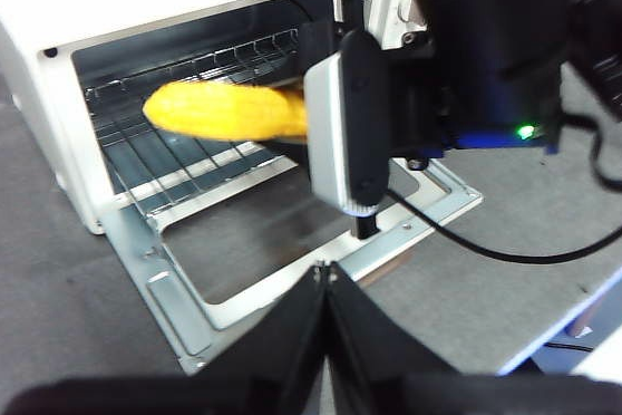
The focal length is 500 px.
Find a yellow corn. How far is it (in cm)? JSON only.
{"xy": [213, 111], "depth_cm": 25.6}
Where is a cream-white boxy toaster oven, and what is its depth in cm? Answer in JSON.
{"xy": [105, 5], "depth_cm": 32.1}
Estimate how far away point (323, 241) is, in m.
0.459
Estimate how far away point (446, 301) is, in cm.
42.6
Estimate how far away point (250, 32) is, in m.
0.619
